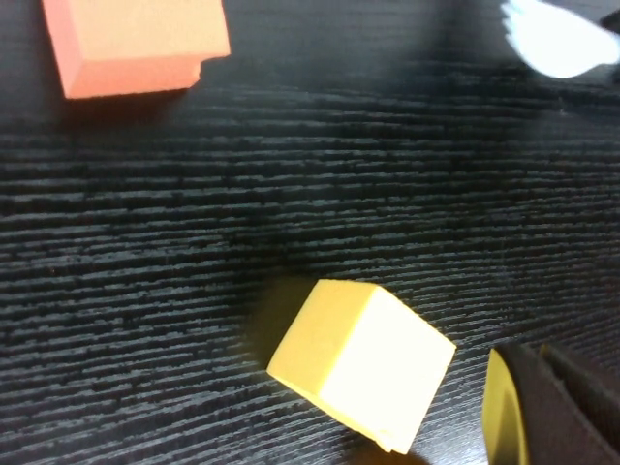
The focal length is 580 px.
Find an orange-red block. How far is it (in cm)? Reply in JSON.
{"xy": [137, 44], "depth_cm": 14.4}
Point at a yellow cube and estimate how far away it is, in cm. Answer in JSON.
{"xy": [363, 372], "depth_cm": 16.5}
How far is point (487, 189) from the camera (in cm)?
24.3
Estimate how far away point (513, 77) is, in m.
0.25
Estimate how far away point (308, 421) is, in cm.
20.0
